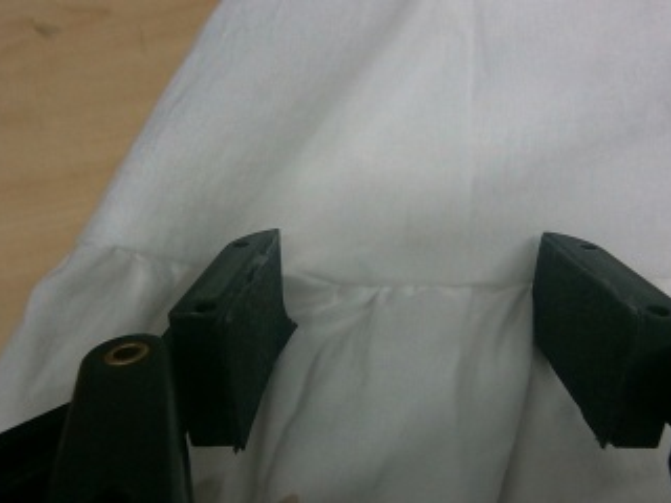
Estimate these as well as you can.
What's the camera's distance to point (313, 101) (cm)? 13.5 cm.
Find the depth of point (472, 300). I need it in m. About 0.098 m from the camera.
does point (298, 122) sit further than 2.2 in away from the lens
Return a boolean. True
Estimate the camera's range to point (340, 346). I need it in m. It's 0.094 m away.
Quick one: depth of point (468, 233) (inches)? 4.2 in.
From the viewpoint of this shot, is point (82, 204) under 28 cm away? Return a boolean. True
